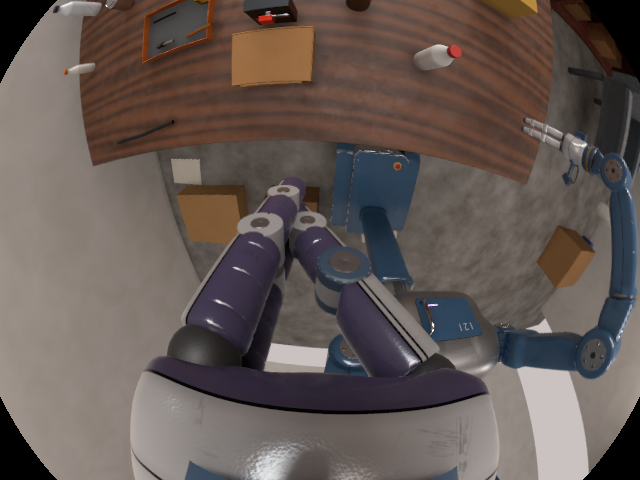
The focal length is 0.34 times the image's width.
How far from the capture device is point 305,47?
0.382 meters

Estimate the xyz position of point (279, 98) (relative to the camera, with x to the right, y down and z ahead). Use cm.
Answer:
(-11.8, -41.3, 52.5)

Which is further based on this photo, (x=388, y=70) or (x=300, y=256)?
(x=388, y=70)

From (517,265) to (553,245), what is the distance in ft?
2.002

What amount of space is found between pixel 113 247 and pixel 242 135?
1320 mm

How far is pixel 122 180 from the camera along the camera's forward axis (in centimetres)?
102.6

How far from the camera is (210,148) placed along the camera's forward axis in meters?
1.352

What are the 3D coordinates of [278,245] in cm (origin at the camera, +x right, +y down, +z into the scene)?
(-1.5, 0.2, 7.8)

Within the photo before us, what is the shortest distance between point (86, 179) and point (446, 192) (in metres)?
2.524

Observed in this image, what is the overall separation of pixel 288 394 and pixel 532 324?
19.970 feet

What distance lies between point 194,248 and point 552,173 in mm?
3783

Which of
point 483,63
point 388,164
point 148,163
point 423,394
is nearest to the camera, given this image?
point 423,394

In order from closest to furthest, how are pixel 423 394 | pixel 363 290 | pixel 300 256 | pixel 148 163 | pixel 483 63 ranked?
1. pixel 423 394
2. pixel 363 290
3. pixel 300 256
4. pixel 483 63
5. pixel 148 163

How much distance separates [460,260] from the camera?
1.868 m

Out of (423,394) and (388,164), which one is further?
(388,164)

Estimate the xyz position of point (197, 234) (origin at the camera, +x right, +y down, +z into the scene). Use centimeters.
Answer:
(-104.1, -4.7, 162.3)

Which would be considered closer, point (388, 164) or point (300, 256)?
point (300, 256)

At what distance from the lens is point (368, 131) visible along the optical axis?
0.574 m

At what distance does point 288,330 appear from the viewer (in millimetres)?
2804

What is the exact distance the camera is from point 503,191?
4.501 feet

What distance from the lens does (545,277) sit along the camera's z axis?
2009mm

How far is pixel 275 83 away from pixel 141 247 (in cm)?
164.4

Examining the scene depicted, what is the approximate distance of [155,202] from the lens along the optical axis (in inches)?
56.76
